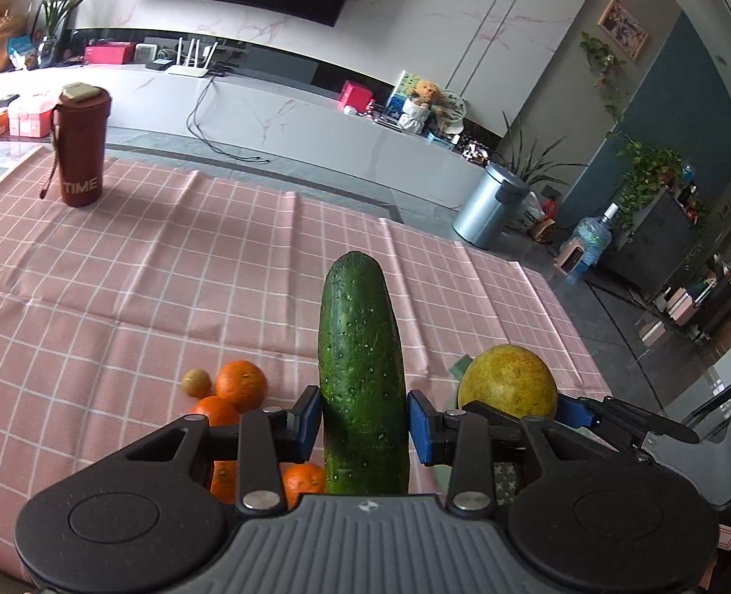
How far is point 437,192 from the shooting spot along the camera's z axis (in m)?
1.908

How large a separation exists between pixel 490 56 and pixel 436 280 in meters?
1.742

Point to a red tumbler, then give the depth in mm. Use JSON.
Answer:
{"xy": [81, 147], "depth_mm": 320}

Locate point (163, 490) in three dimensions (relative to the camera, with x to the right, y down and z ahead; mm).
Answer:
(-40, 37, 55)

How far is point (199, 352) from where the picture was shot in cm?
31.5

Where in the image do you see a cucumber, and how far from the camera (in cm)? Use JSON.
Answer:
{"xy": [361, 370], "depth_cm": 13.3}

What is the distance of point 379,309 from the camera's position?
0.151 metres

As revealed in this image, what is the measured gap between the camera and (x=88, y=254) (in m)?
0.331

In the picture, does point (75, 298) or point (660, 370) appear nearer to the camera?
point (75, 298)

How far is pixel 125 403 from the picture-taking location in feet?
0.810

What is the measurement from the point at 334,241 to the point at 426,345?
21.0 centimetres

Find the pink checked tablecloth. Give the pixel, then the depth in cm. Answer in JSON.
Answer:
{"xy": [126, 288], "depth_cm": 32.4}

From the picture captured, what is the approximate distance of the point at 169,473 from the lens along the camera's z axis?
59 millimetres

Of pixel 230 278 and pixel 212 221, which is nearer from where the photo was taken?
pixel 230 278

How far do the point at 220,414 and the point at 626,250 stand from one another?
10.176 feet

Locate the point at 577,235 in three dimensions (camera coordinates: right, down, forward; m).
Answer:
(1.500, -0.448, 2.205)

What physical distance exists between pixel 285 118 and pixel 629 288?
11.029ft

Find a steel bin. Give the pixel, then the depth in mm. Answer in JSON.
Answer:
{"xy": [491, 207], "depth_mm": 1622}

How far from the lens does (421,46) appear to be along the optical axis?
1.519 metres

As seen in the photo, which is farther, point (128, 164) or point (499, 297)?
point (499, 297)

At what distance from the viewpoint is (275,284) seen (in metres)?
0.423

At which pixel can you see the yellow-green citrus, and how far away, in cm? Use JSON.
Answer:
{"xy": [509, 382], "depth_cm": 17.3}
